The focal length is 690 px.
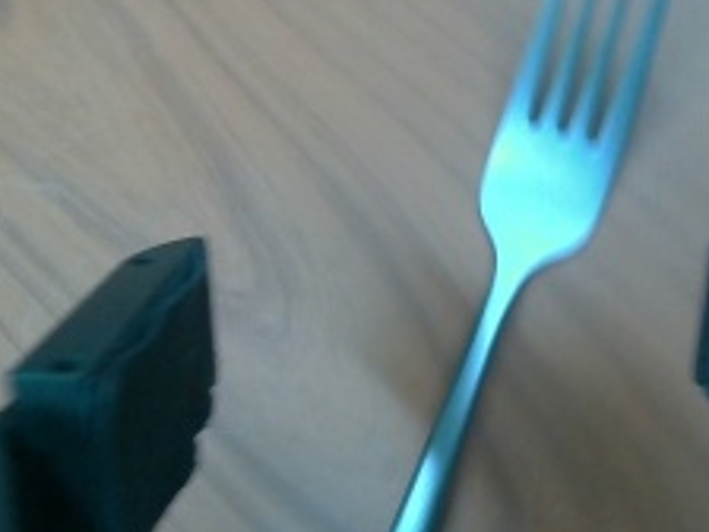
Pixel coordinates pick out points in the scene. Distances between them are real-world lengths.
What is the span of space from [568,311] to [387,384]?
0.038 metres

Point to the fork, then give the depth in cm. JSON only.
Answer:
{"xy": [552, 166], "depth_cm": 13.3}

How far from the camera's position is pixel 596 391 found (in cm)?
12.8

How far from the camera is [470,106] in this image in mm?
140

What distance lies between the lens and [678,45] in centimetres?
12.9

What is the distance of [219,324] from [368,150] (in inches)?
1.93

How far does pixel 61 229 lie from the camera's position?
0.163 m

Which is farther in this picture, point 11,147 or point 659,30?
point 11,147

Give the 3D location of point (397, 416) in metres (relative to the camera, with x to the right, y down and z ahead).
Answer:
(0.009, 0.030, 0.138)

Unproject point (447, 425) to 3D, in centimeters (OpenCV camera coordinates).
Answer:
(1.8, 3.1, 13.4)

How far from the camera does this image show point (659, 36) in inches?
5.13

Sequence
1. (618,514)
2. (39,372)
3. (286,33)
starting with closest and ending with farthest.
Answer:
(39,372)
(618,514)
(286,33)

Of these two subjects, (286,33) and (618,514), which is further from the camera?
(286,33)

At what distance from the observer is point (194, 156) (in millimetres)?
156

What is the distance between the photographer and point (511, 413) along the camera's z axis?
13.2cm

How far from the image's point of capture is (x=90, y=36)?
16.6 cm

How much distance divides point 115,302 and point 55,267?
9.5 centimetres
